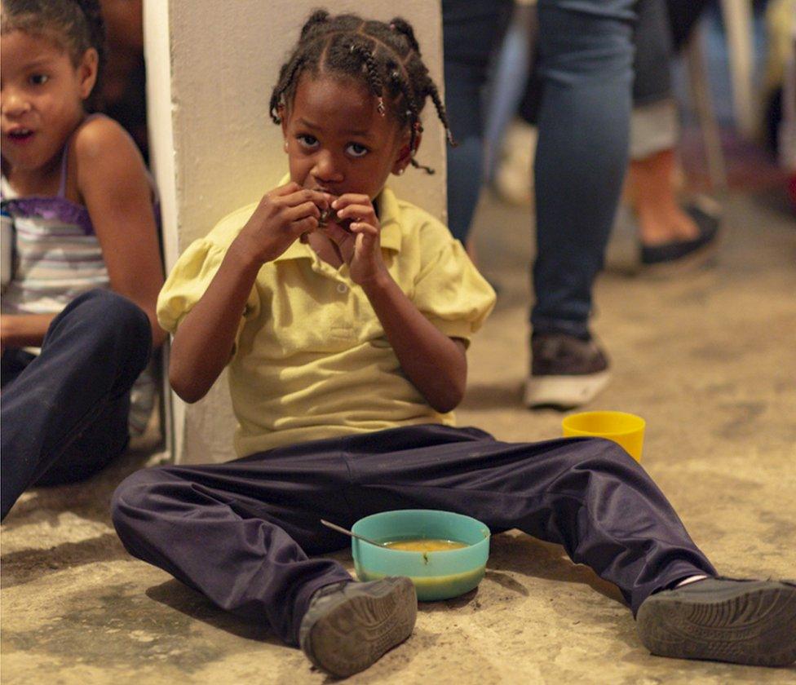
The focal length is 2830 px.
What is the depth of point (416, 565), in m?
2.525
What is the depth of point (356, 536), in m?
2.516
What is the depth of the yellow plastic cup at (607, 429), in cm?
281.6
